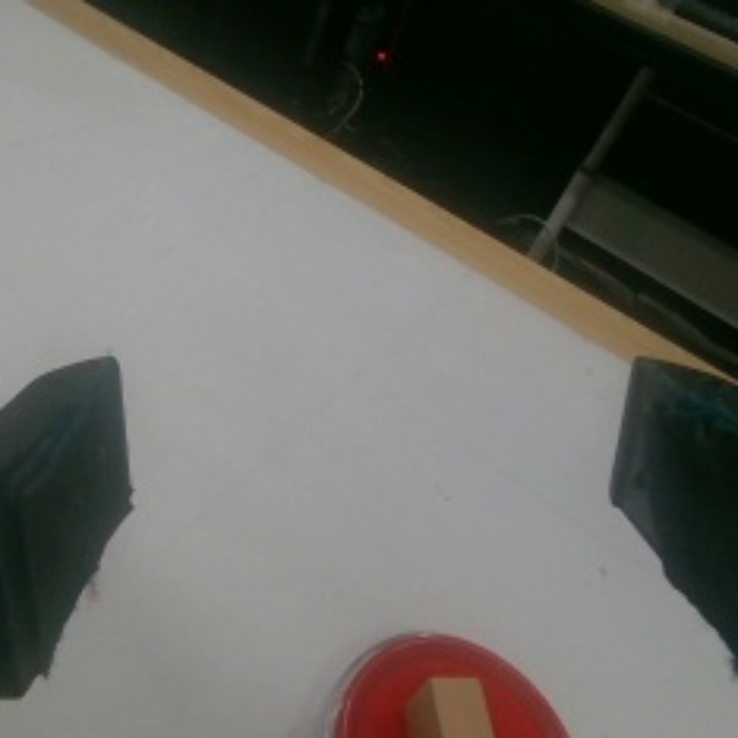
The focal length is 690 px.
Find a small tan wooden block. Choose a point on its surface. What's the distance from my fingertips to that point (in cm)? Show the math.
Where the fingertips would meet: at (371, 430), depth ≈ 11.2 cm
Small tan wooden block: at (446, 717), depth ≈ 17.6 cm
Forward = object depth − fingertip depth = 17.6 − 11.2 = 6.4 cm
Right of the fingertips ≈ 2.5 cm
Down from the fingertips ≈ 7.9 cm
Total distance = √(forward² + right² + down²) = √(6.4² + 2.5² + 7.9²) = 10.5 cm
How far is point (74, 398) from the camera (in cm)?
8.5
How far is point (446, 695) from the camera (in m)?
0.180
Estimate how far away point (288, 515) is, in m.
0.254
